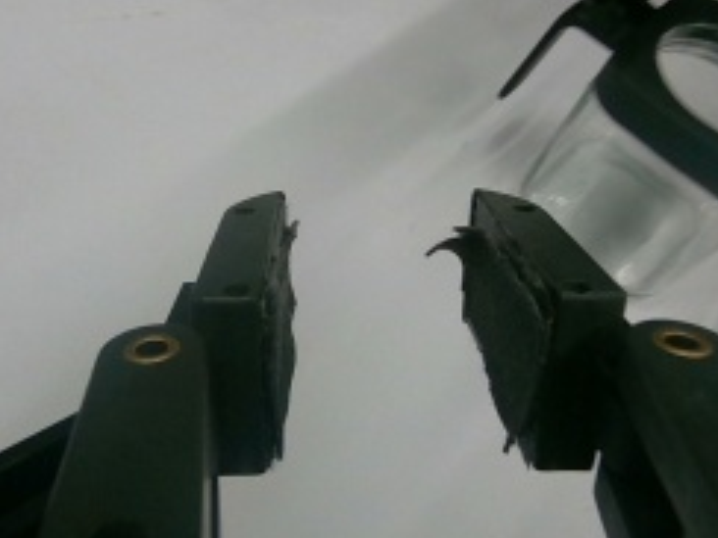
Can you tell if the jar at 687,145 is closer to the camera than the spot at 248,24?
yes
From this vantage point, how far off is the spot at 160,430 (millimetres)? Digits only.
62
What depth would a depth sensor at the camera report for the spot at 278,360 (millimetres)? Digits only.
86
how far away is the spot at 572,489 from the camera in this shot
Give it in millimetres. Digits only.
224
